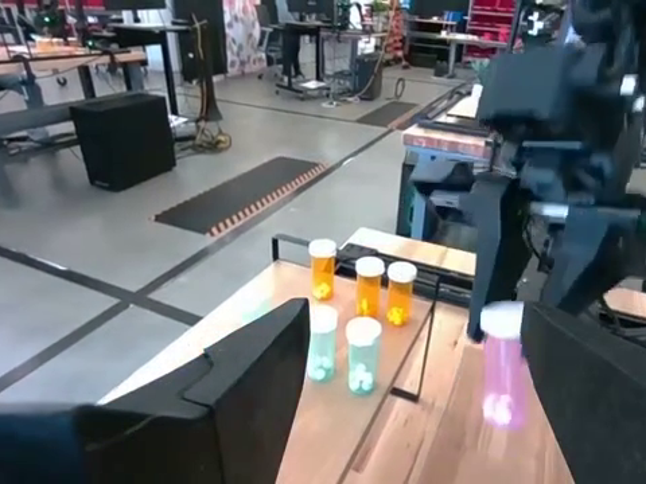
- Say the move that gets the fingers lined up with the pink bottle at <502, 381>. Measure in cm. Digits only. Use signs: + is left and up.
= [-4.5, -7.4]
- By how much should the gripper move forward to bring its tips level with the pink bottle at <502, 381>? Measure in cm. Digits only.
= 7.3
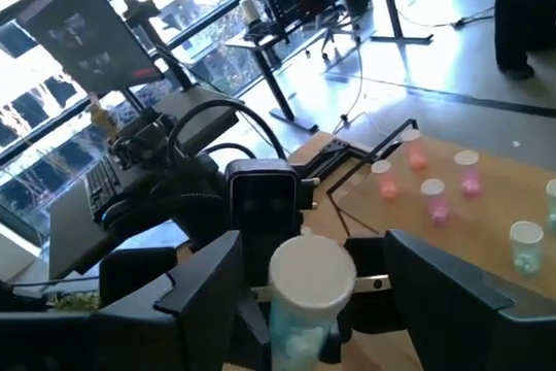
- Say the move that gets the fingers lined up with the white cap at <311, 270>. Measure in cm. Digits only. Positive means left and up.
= [0.3, -0.1]
